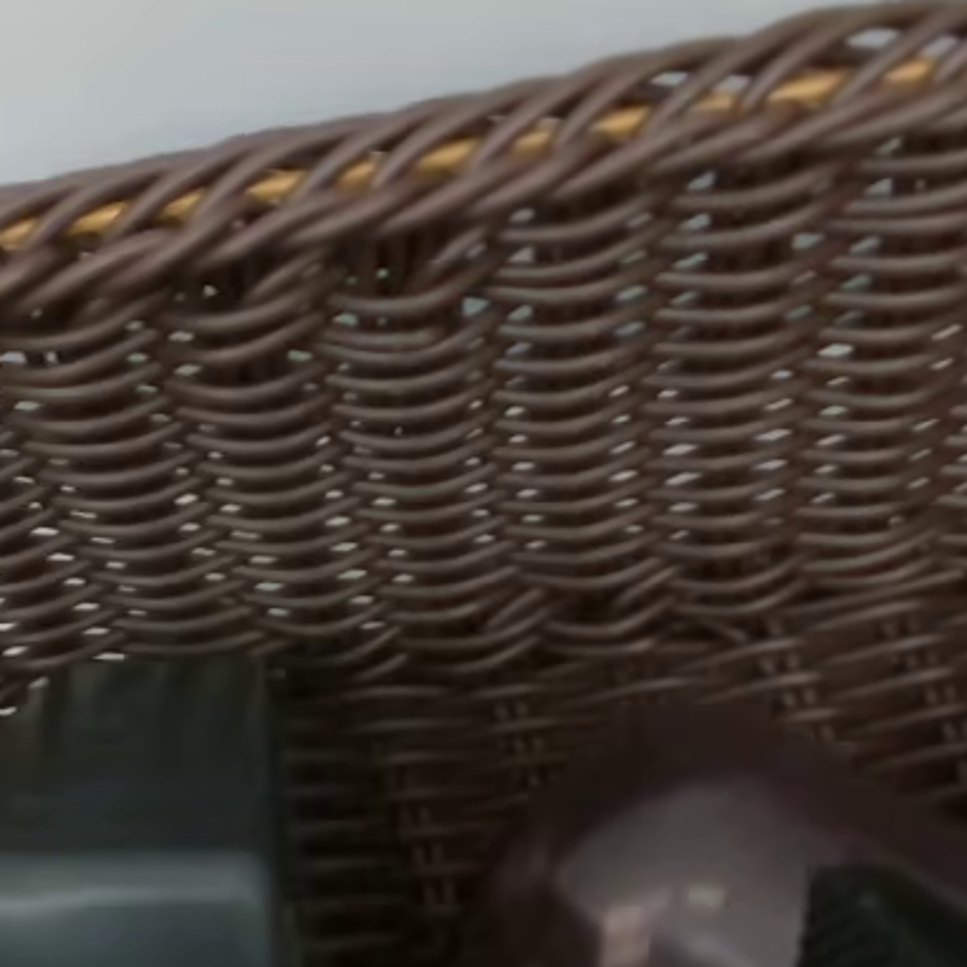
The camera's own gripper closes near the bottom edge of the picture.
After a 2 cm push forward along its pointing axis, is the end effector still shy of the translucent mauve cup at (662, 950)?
yep

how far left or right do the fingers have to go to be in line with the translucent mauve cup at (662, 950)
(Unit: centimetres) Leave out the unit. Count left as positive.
-4.1

